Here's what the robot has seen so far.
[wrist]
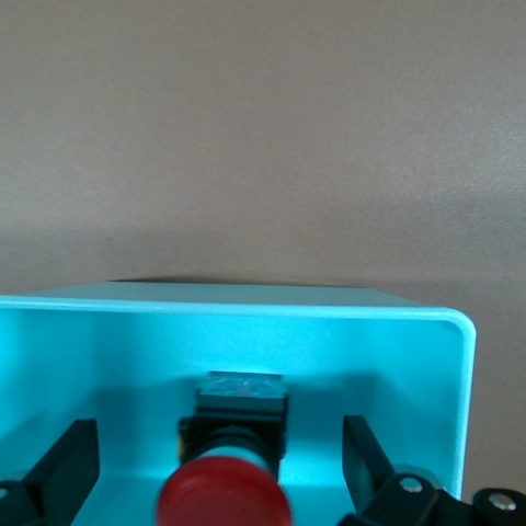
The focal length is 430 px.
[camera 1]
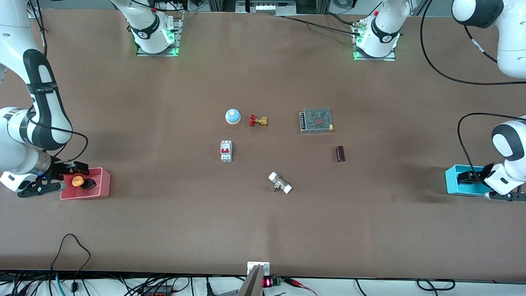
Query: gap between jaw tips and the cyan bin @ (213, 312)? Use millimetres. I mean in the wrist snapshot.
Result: 66 mm
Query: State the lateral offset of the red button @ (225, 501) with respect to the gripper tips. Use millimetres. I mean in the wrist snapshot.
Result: 4 mm right
